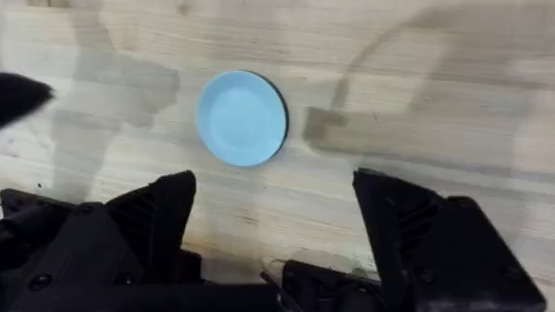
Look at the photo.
less depth (the spot at x=6, y=79 vs the spot at x=551, y=196) = spot at x=6, y=79
depth order the spot at x=476, y=143 vs the blue plate at pixel x=241, y=118 - farther = blue plate at pixel x=241, y=118
dist the spot at x=273, y=168 to the blue plate at pixel x=241, y=118 (cm) = 7.2
the spot at x=122, y=141 distance from lens (cm) = 47.7
camera range to the spot at x=71, y=60 (cm) = 46.6
lens-to-spot at x=273, y=168 distance (cm) = 42.1
the spot at x=317, y=163 observed depth (cm) = 40.2
